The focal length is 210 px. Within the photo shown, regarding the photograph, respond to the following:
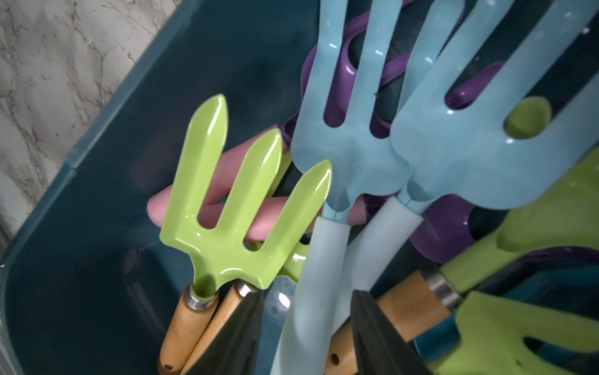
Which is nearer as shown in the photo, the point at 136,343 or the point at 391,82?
the point at 391,82

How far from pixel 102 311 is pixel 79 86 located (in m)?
0.177

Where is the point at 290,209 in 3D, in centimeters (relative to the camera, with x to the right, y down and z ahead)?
(-0.5, 1.1, 10.4)

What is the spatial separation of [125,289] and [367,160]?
0.200 metres

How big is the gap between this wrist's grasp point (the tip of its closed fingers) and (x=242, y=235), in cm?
4.3

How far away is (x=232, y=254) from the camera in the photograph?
0.111 metres

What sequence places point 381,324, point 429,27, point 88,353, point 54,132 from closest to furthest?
1. point 381,324
2. point 429,27
3. point 88,353
4. point 54,132

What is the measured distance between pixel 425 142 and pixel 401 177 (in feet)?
0.063

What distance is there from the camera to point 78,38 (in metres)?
0.180

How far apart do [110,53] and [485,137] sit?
0.266 metres

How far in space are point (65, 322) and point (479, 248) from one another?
0.248 meters

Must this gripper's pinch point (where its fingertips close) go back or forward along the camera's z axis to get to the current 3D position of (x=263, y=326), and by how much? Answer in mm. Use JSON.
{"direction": "forward", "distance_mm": 56}

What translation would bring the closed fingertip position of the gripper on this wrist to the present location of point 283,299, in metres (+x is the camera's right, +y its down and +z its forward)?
(-0.013, 0.022, 0.050)

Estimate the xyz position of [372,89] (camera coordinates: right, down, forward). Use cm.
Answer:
(3.7, -4.5, 10.6)

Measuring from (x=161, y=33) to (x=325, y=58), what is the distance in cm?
7.6

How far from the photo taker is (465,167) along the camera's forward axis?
0.308 ft

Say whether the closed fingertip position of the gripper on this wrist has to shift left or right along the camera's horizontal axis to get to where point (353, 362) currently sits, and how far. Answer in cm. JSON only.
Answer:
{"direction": "right", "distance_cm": 2.8}

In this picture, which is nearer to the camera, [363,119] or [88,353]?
[363,119]

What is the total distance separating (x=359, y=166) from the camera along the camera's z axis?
0.351 ft

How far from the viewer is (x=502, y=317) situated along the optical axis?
91 mm

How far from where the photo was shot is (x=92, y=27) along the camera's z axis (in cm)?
17.5

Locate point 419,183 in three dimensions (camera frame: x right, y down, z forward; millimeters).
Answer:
(58, -1, 103)

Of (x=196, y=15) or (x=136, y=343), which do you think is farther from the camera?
(x=136, y=343)

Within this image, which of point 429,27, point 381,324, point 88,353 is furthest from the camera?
point 88,353

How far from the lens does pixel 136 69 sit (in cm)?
7.6

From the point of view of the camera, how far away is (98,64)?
0.177m

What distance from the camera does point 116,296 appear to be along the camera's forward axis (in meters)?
0.160
